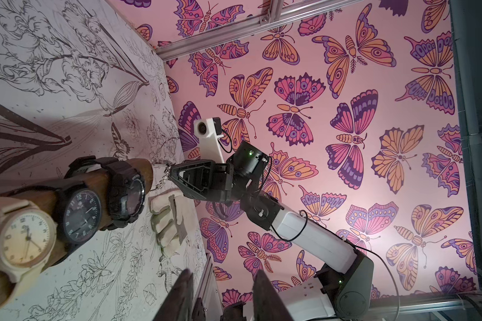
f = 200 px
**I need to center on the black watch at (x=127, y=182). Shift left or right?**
left

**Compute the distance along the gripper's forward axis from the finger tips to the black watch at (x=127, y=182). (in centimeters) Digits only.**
10.7

